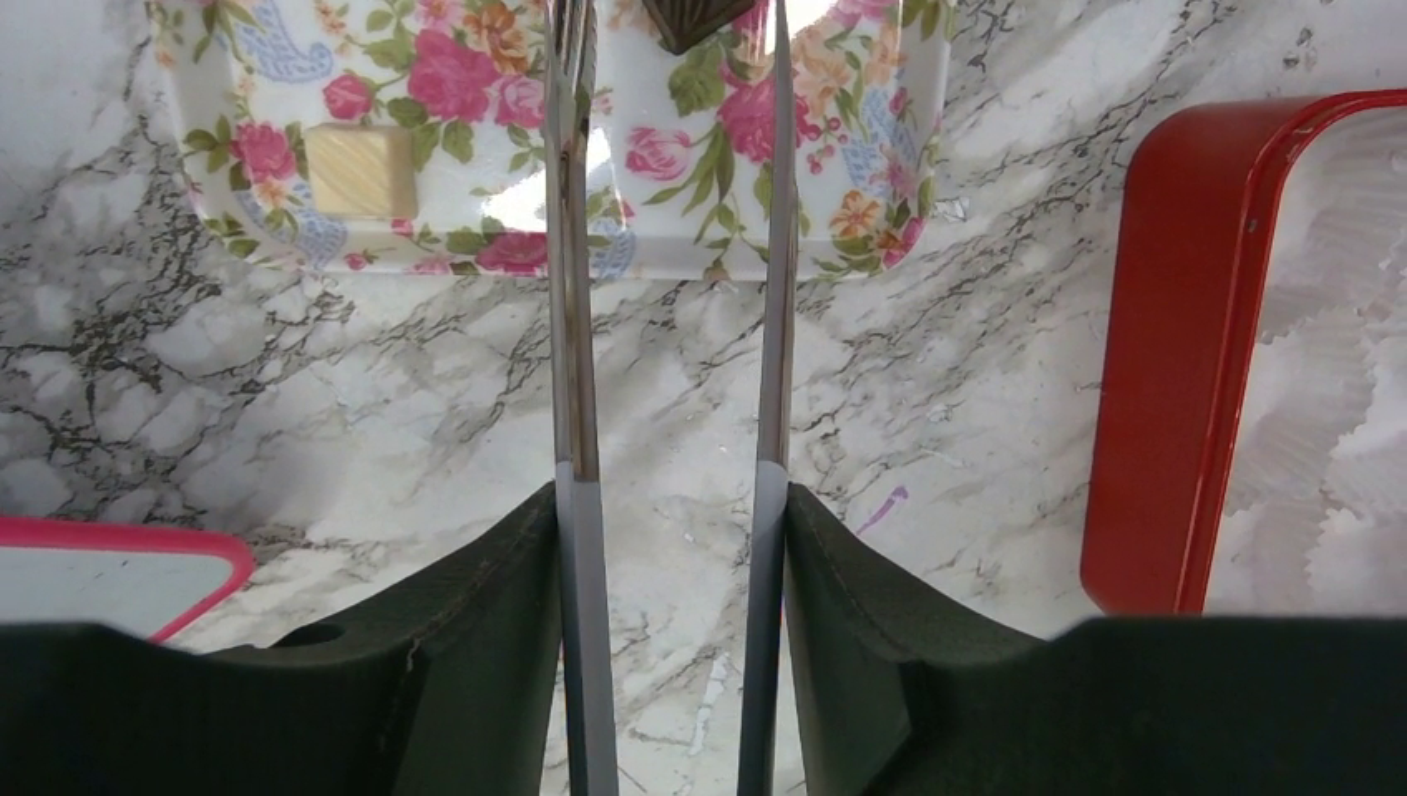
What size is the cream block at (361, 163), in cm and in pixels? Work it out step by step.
Actual size ≈ 2.4 cm
Endpoints: (361, 126), (361, 216)
Size in pixels = 216 - 126 = 90 px
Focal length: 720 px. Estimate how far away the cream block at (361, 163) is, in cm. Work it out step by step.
Depth = focal length · actual size / size in pixels = 720 · 2.4 / 90 = 19.2 cm
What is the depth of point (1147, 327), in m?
0.22
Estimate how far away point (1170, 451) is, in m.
0.21
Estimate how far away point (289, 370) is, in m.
0.24
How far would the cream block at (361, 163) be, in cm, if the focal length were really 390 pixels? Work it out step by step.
Depth = focal length · actual size / size in pixels = 390 · 2.4 / 90 = 10.4 cm
